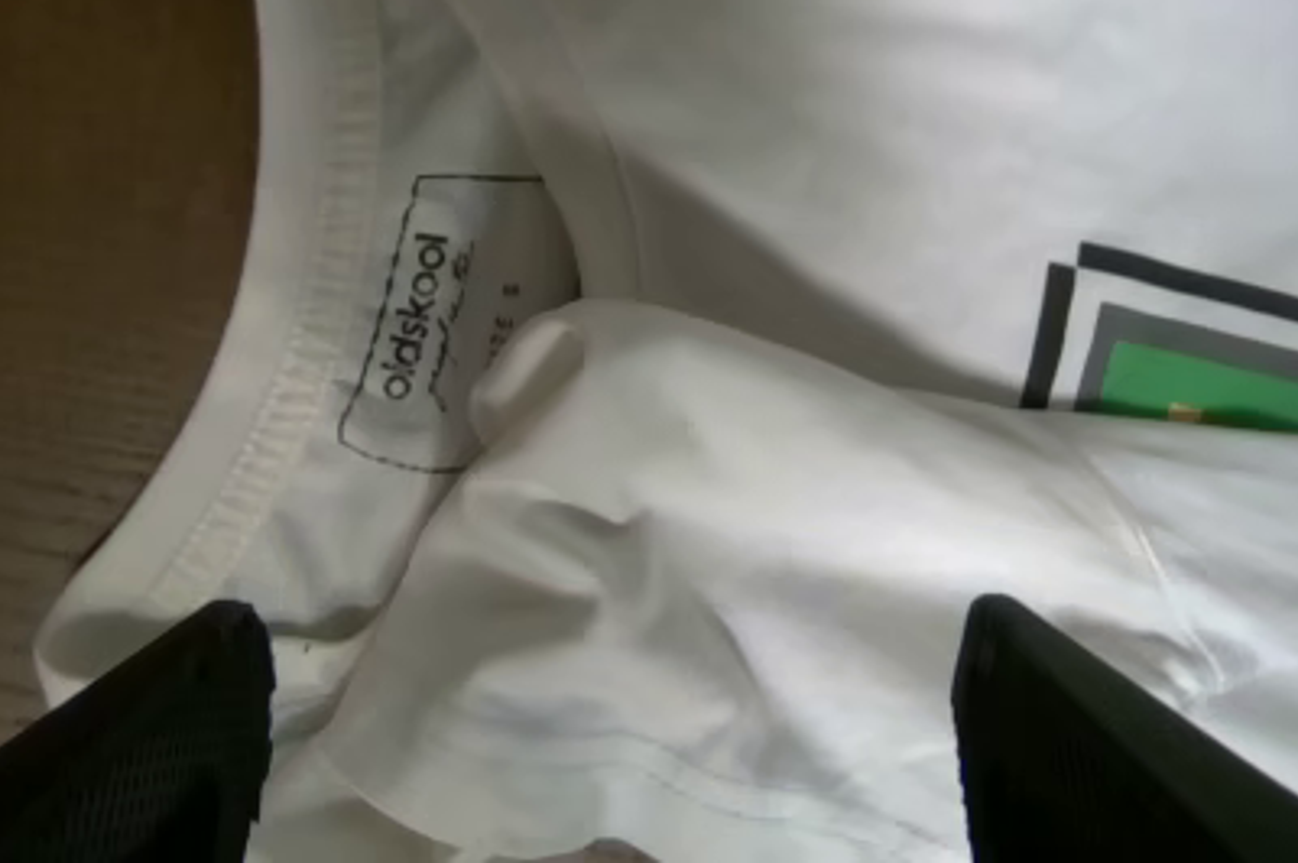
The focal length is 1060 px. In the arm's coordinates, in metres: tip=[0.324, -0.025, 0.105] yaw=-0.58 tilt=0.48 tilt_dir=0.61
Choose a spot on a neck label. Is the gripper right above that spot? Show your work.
Neck label: pixel (413, 313)
Going straight down, the gripper lands at: (482, 467)
Gap right in the picture: about -0.011 m
Gap up in the picture: about 0.026 m
Picture right, in the arm's axes = (cos(yaw), sin(yaw)) = (cos(-0.58), sin(-0.58)) = (0.836, -0.548)
Picture up, in the arm's axes = (-sin(yaw), cos(yaw)) = (0.548, 0.836)
Move = gap right * picture right + gap up * picture up = -0.011 * (0.836, -0.548) + 0.026 * (0.548, 0.836) = (0.005, 0.028) m
Goal = tip + move = (0.324, -0.025) + (0.005, 0.028) = (0.329, 0.003) m
Length of the move = sqrt(0.005^2 + 0.028^2) = 0.028 m
Lined up (within 0.02 m)? 0.028 >= 0.02, so no
